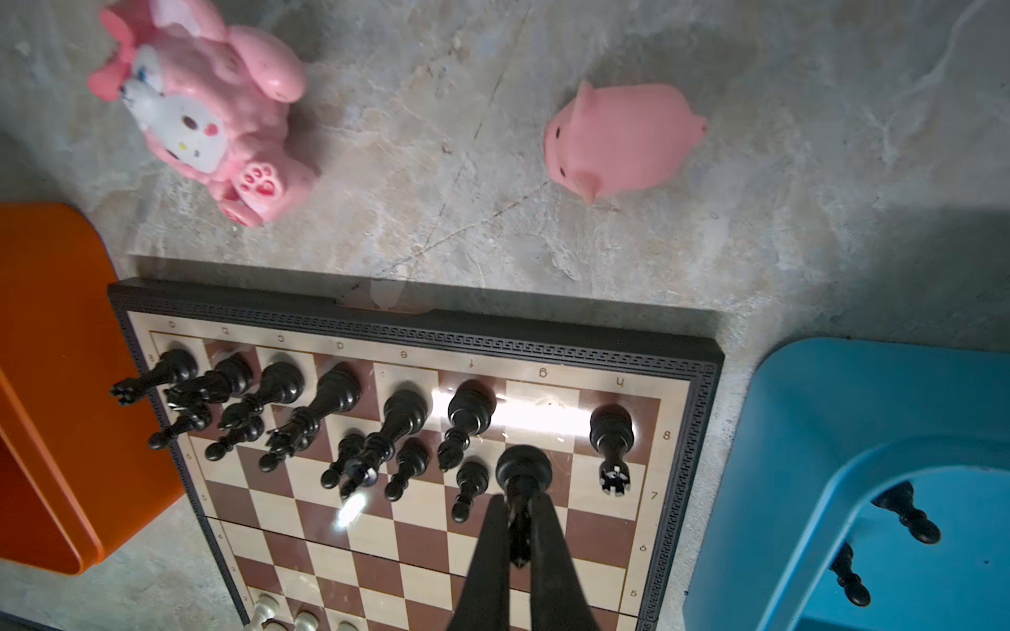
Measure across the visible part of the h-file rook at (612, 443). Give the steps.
Actual span ≈ 3.2 cm
Edge pixels: (612, 403), (612, 492)
Apparent span = 492 - 403 = 89 px
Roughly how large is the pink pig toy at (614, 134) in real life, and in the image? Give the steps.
Actual span ≈ 3.7 cm
Edge pixels: (571, 100), (669, 178)
Apparent span = √((669 - 571)² + (178 - 100)²) = 125 px
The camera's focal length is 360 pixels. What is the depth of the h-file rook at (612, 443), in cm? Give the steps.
Depth = focal length × actual span / apparent span = 360 × 3.2 / 89 = 12.9 cm
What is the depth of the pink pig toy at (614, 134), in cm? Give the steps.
Depth = focal length × actual span / apparent span = 360 × 3.7 / 125 = 10.7 cm
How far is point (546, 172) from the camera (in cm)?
13.6
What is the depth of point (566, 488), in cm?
16.5
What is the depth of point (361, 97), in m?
0.138
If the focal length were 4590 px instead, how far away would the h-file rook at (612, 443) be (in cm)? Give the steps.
Depth = focal length × actual span / apparent span = 4590 × 3.2 / 89 = 165.0 cm
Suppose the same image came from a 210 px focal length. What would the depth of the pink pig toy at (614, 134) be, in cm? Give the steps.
Depth = focal length × actual span / apparent span = 210 × 3.7 / 125 = 6.2 cm
